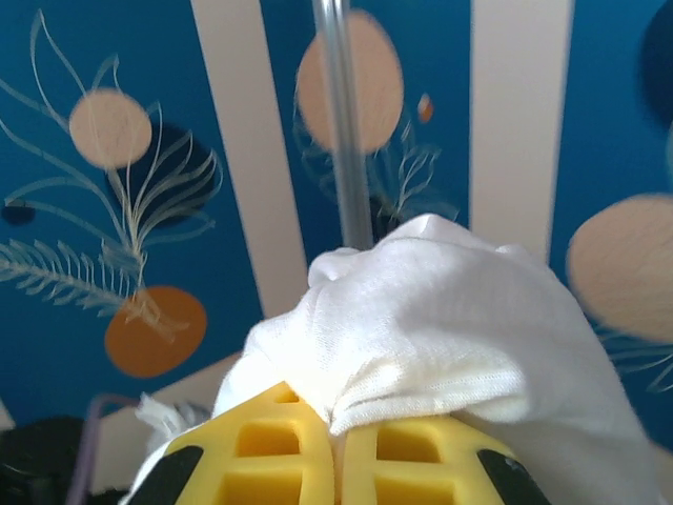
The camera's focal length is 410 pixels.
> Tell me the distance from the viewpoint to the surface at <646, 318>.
I'd say 46.4 cm.
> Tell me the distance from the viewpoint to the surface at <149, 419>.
I'd say 37.4 cm.
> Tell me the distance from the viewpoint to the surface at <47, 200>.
I'd say 54.2 cm.
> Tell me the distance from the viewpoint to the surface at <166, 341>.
I'd say 69.5 cm.
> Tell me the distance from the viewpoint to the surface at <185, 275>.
I'd say 68.4 cm.
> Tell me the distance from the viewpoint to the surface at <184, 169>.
I'd say 63.7 cm.
